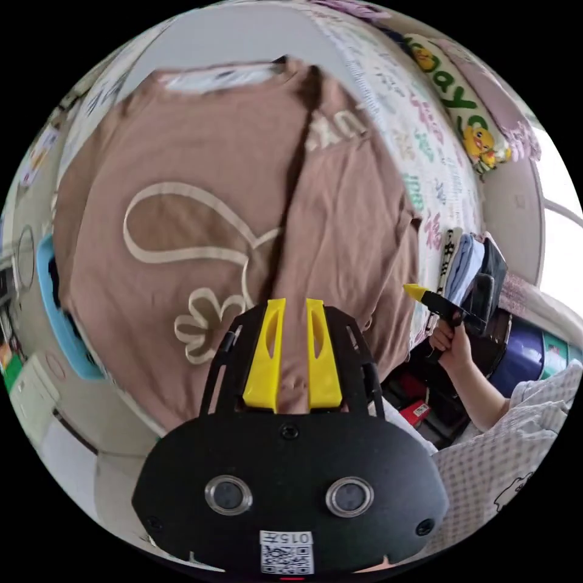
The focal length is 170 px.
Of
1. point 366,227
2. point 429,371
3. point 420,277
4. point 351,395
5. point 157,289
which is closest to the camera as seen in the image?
point 351,395

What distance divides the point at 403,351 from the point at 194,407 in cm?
50.3

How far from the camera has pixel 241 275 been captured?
0.193m

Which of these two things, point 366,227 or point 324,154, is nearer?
point 324,154

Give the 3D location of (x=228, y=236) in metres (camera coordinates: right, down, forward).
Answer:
(-0.070, -0.062, 0.178)

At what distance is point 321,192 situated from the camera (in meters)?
0.199

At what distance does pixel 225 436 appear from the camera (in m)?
0.041

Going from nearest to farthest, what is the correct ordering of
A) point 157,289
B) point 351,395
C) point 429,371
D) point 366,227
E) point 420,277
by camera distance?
point 351,395
point 157,289
point 366,227
point 420,277
point 429,371

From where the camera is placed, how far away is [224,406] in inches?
2.17

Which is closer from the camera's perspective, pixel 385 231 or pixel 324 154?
pixel 324 154

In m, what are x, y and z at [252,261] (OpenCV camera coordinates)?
(-0.045, -0.035, 0.194)

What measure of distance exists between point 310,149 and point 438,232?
1.394ft

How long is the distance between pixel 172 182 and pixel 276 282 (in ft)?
0.556

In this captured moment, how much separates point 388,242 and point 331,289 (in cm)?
12.9

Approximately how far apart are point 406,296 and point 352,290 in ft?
0.608

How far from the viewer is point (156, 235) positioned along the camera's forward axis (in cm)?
14.7

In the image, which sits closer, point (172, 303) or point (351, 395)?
point (351, 395)

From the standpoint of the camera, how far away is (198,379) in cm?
19.7

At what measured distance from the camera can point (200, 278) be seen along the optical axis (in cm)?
17.7

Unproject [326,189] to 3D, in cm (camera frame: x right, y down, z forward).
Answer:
(4.5, -13.5, 20.1)

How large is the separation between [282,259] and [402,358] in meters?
0.459

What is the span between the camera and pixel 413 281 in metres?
0.329

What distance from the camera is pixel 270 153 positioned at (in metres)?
0.167
